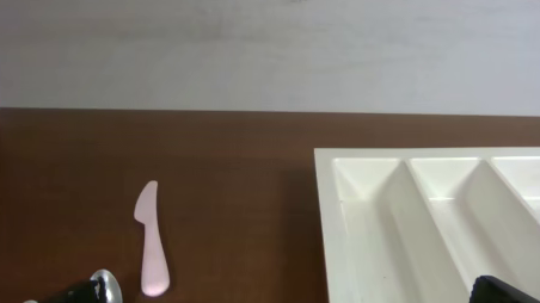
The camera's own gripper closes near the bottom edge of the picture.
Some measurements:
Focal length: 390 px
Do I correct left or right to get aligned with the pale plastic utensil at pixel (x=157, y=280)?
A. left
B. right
A.
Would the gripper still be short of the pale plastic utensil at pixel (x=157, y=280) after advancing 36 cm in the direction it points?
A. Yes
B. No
B.
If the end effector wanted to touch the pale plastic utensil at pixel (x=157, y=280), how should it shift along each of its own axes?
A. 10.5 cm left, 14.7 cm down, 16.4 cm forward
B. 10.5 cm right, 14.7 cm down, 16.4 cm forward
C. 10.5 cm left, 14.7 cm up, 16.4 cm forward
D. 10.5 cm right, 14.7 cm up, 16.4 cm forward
A.
